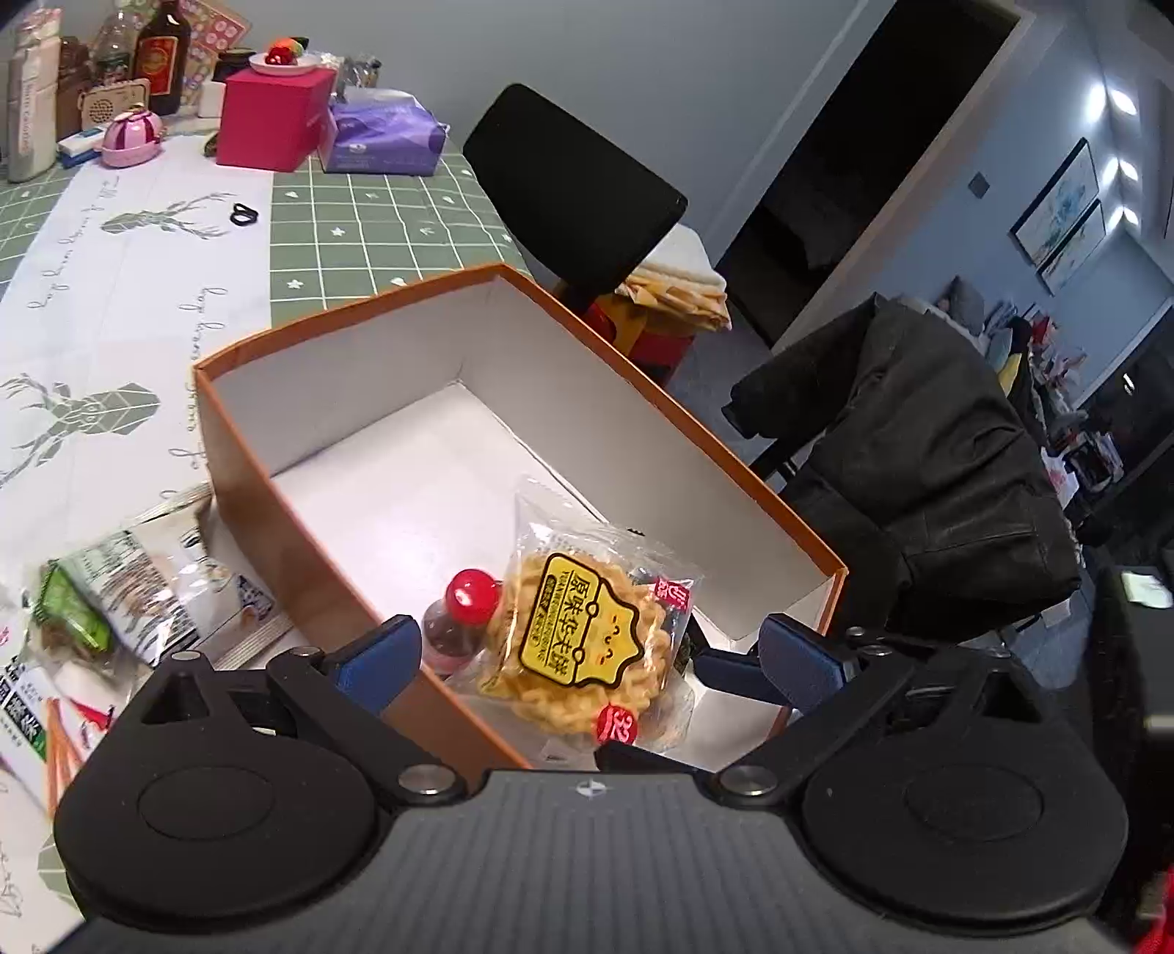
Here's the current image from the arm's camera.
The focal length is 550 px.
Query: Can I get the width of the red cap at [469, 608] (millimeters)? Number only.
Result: 21
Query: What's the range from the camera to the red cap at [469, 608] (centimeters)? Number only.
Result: 20.8
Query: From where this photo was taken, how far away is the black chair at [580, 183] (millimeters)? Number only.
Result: 636
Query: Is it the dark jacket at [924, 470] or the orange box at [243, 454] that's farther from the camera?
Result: dark jacket
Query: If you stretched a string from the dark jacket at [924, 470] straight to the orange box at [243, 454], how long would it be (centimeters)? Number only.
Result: 66.5
